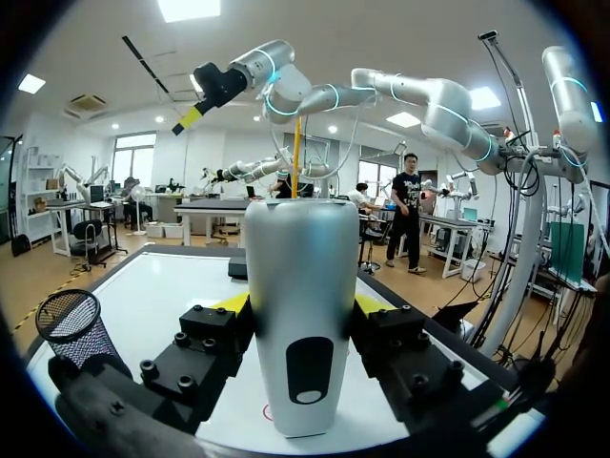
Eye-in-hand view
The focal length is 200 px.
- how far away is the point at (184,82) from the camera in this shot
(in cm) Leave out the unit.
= 215.3
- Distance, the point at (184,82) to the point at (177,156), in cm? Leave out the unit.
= 266.7
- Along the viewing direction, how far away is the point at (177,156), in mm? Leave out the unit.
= 4342
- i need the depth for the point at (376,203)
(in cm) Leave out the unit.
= 440.7
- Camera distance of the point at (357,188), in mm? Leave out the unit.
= 4295
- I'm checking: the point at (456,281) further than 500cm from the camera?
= no
